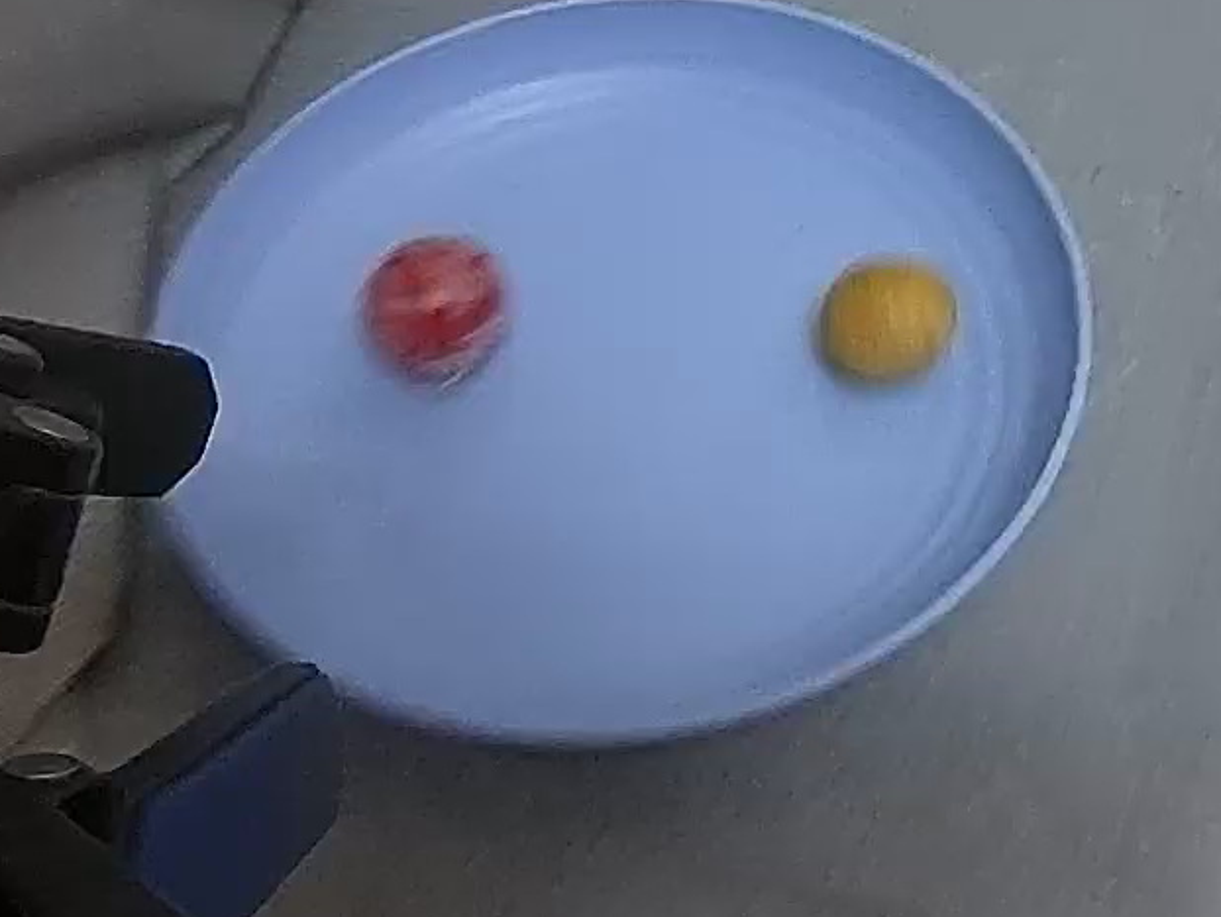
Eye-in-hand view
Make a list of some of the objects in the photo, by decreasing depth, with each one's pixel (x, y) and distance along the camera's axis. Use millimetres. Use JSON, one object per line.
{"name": "yellow fruit", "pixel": [890, 321], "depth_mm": 304}
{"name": "red and white ball", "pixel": [432, 307], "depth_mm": 304}

